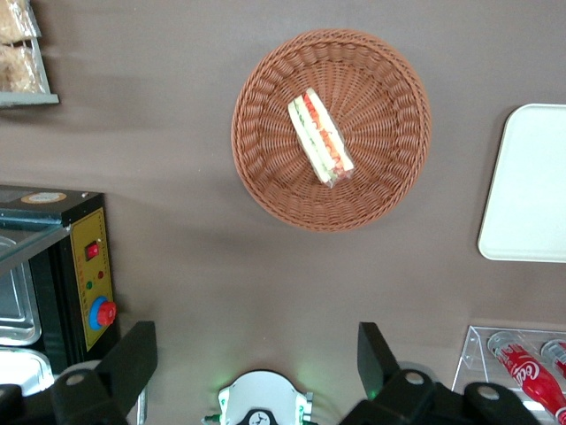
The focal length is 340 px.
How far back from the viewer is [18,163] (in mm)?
589

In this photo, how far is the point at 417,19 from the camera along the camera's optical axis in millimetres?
501

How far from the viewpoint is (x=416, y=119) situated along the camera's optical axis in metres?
0.50

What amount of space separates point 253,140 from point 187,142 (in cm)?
11.7

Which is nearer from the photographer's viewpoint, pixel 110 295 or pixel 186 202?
pixel 186 202

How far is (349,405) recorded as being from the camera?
74.3 centimetres

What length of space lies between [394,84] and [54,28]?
521mm

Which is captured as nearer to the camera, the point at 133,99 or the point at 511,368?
the point at 133,99

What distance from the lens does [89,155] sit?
58.2cm

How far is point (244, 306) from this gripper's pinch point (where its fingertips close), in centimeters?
52.5

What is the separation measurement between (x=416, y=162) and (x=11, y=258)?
0.54 meters

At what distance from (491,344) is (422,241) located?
265 mm

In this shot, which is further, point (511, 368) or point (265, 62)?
point (511, 368)

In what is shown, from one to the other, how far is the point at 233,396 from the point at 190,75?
0.60m

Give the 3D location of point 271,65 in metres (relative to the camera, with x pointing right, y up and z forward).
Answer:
(-0.020, 0.212, 0.477)

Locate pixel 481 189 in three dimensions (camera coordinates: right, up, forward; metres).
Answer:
(0.334, 0.046, 0.581)

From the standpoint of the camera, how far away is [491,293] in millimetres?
645

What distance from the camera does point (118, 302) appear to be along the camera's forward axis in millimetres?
675

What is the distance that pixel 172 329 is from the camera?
69.3 centimetres

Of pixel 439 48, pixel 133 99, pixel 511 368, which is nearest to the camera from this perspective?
pixel 439 48

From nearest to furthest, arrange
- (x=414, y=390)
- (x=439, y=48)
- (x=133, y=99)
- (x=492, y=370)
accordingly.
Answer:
(x=414, y=390) → (x=439, y=48) → (x=133, y=99) → (x=492, y=370)

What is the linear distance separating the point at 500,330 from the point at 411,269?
0.23 m

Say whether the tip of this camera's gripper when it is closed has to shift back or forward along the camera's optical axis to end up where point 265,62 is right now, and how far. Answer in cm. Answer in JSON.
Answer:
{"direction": "forward", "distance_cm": 31.2}

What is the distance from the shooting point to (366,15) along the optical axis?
1.645 feet

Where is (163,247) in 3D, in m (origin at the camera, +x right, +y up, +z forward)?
(-0.226, -0.056, 0.634)

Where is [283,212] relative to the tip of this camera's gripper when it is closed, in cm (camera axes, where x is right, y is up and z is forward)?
(0.9, 5.9, 38.8)

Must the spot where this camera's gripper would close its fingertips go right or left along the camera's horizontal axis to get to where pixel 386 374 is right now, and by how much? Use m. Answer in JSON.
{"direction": "right", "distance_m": 0.045}
